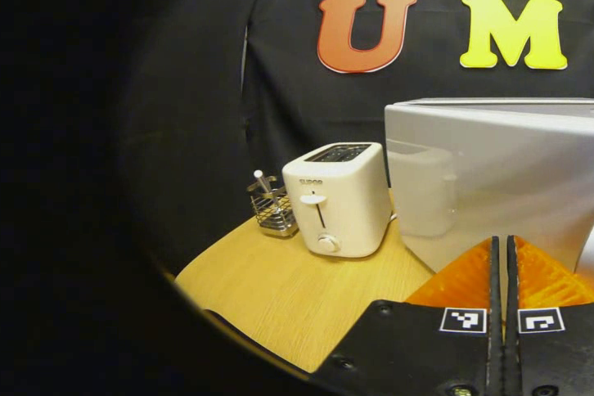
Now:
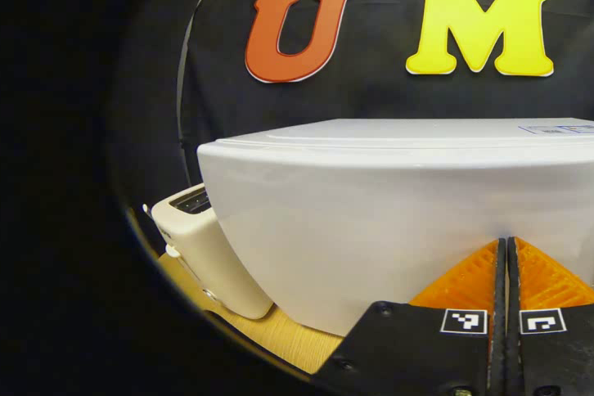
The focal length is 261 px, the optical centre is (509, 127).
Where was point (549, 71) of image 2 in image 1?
[564, 65]
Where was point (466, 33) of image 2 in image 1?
[503, 37]
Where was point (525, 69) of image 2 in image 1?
[547, 64]
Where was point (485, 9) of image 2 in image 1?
[516, 18]
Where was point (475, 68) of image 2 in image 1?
[511, 63]
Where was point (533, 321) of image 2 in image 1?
on the gripper
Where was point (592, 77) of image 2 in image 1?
out of view
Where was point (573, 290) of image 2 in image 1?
on the gripper
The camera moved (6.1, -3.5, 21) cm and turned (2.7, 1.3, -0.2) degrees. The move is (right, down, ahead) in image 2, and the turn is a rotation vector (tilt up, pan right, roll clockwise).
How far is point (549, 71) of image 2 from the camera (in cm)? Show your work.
In image 1: (564, 65)
Lens distortion: too large to triangulate
Depth by eye: about 58.3 cm
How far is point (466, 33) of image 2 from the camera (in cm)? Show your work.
In image 1: (503, 37)
Lens distortion: too large to triangulate
Depth by eye: about 53.9 cm
